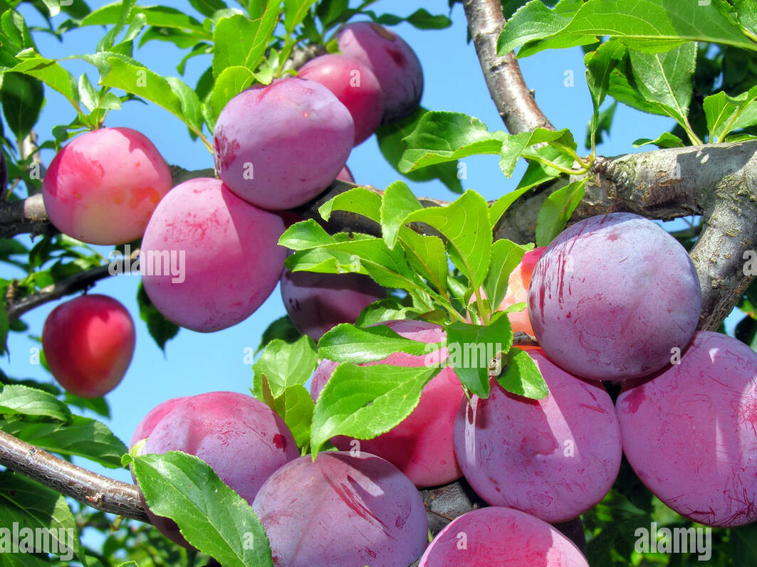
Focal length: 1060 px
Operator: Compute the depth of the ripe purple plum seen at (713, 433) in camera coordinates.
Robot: 280 mm.
